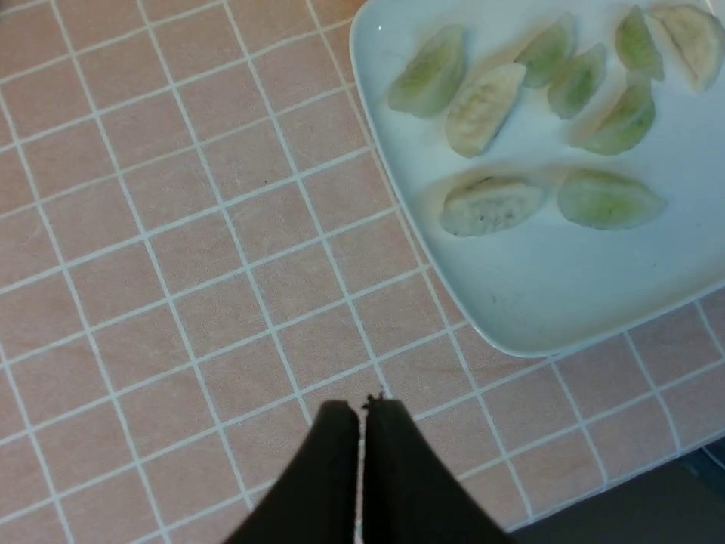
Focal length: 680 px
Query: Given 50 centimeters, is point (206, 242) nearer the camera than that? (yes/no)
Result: yes
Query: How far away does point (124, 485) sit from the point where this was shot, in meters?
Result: 0.371
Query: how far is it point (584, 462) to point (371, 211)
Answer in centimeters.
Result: 18.9
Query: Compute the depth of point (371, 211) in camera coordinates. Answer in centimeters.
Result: 40.4
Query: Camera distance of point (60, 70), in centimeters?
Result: 40.2
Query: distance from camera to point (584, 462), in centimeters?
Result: 39.2
